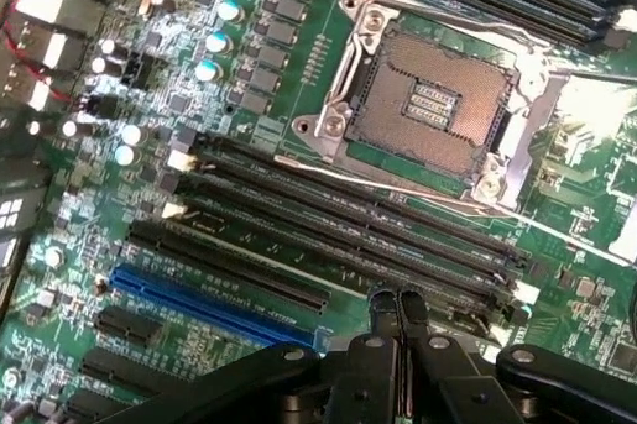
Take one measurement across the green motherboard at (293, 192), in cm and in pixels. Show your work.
Actual size ~ 22.7 cm
Opposite edges: (41, 141), (603, 255)
Apparent size = sqrt((603 - 41)**2 + (255 - 141)**2) = 573 px
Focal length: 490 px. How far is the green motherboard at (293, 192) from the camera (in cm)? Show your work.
Depth = focal length * actual size / apparent size = 490 * 22.7 / 573 = 19.4 cm
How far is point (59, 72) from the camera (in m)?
0.200
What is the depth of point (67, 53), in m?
0.196
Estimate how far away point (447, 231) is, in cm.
20.4
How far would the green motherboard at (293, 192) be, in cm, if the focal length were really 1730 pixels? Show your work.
Depth = focal length * actual size / apparent size = 1730 * 22.7 / 573 = 68.5 cm
